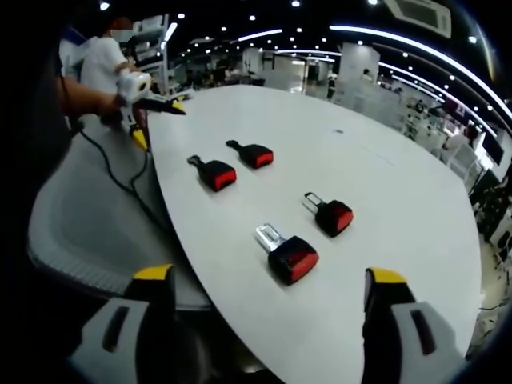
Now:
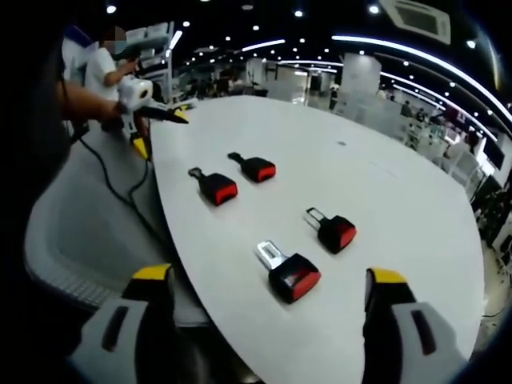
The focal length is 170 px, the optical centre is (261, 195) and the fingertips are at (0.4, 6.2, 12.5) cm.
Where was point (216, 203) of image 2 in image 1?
[215, 189]
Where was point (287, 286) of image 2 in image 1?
[286, 268]
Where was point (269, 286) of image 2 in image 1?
[268, 268]
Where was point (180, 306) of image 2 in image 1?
[180, 289]
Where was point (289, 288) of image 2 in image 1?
[288, 270]
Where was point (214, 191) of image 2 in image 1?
[213, 177]
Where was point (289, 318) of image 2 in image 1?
[288, 301]
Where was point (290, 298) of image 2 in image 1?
[289, 280]
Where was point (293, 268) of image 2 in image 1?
[291, 250]
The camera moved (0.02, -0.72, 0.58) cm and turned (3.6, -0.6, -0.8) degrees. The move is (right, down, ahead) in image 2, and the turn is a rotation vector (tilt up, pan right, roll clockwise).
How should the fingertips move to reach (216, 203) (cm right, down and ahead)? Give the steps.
Match in image 1: (215, 189)
Lens distortion: small
Corrected for the turn = (215, 189) rotated by (-3.6, 0.6, 0.8) degrees = (217, 199)
Shift in y = 199 - 203 = -4 px, too small to triangulate
Depth ≈ 28.7 cm
Right of the camera ≈ -7.8 cm
Down from the camera ≈ 1.4 cm
From the fingertips = (right, down, depth) - fingertips = (-7.8, 1.4, 28.7) - (0.4, 6.2, 12.5) = (-8.2, -4.8, 16.2) cm
Between the fingers? no
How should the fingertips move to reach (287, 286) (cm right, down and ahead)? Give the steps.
Match in image 1: (286, 268)
Lens distortion: too large to triangulate
Depth ≈ 16.2 cm
Right of the camera ≈ 2.8 cm
Down from the camera ≈ 9.8 cm
From the fingertips = (right, down, depth) - fingertips = (2.8, 9.8, 16.2) - (0.4, 6.2, 12.5) = (2.4, 3.6, 3.7) cm
Between the fingers? no
